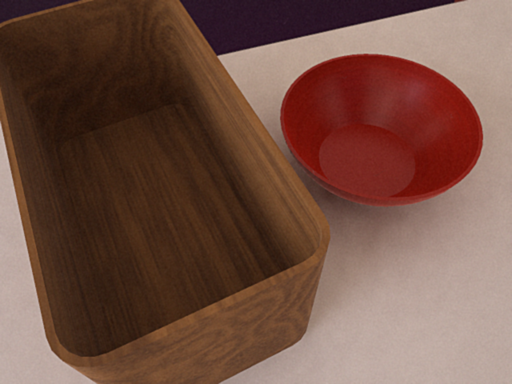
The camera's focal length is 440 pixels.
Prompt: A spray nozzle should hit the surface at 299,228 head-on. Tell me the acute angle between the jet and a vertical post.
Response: 90°

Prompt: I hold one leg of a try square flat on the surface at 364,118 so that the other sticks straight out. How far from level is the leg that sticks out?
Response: 43°

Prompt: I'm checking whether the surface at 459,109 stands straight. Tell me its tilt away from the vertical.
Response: 21°

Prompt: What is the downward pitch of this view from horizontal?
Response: 56°

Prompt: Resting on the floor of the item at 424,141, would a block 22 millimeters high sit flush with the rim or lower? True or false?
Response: true

